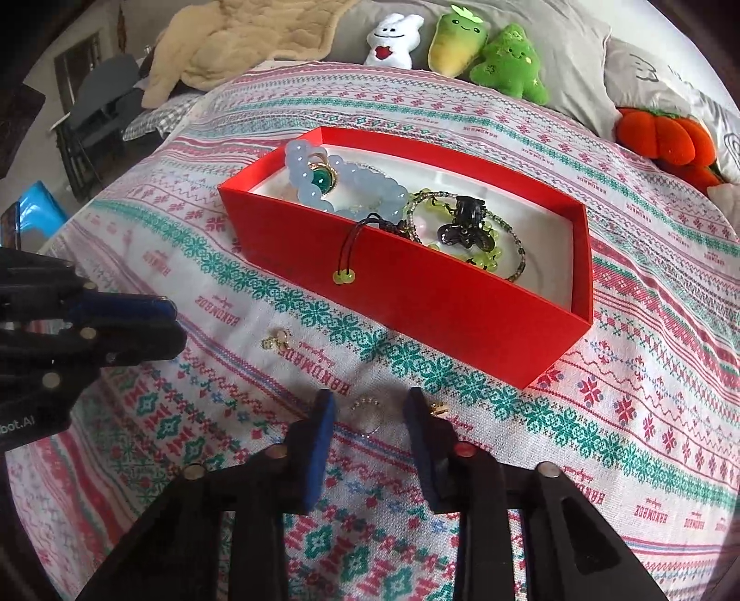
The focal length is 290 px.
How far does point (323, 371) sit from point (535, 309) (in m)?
0.09

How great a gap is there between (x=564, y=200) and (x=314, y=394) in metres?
0.16

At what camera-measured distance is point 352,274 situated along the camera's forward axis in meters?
0.11

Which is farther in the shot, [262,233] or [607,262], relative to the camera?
[607,262]

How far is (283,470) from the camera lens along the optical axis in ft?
0.23

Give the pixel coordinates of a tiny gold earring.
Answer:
(440, 408)

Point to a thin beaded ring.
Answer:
(367, 411)

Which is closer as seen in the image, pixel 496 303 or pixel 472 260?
pixel 496 303

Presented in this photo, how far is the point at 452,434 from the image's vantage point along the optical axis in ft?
0.28

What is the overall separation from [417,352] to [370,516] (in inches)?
2.99

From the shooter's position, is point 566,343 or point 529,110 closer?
point 566,343

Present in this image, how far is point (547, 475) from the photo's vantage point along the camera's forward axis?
0.06 metres

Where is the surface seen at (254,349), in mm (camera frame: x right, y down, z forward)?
(-58, 12, 134)

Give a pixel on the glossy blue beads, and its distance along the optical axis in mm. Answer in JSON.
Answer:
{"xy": [323, 184], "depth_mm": 134}

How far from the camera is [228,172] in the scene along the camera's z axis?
20.1cm

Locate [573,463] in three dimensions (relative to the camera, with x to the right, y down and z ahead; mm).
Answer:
(94, 65, 97)

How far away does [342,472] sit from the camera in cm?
10.5

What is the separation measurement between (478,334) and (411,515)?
0.08 m

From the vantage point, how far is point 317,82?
33.9 centimetres

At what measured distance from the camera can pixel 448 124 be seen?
0.866ft
